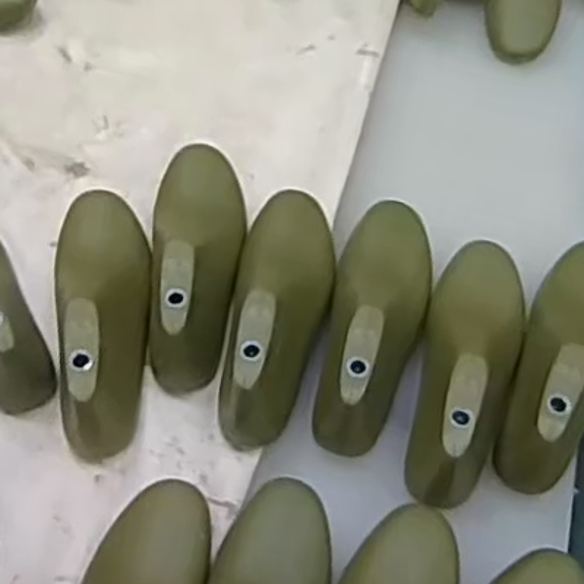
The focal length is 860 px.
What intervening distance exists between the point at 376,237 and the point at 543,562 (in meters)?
0.284

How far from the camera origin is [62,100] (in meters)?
0.841

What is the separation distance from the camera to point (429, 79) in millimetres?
865

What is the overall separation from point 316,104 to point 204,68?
126 mm

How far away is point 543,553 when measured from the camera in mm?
572

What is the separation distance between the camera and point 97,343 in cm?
58.6

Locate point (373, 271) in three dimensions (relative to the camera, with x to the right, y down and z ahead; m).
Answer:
(0.066, -0.016, 0.684)

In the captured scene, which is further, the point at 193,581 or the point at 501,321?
the point at 501,321

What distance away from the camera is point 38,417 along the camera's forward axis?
25.12 inches

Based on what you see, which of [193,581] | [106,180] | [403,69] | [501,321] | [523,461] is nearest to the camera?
[193,581]

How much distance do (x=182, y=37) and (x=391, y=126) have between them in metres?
0.248

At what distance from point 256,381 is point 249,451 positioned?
7.3cm

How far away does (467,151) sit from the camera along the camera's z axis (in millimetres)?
816

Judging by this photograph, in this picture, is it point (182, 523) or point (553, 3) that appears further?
point (553, 3)

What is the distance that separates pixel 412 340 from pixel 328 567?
0.192m

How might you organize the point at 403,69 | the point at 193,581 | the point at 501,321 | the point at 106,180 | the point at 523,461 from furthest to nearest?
the point at 403,69
the point at 106,180
the point at 501,321
the point at 523,461
the point at 193,581

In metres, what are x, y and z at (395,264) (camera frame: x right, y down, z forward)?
(0.084, -0.022, 0.695)

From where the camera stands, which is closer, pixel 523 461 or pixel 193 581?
pixel 193 581

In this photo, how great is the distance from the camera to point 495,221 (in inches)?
30.25

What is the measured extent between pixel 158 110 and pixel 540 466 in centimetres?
48.8

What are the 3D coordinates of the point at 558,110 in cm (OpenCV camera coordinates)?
(26.5, -18.0, 85.7)

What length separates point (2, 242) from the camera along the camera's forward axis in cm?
72.5

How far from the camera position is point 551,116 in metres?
0.851
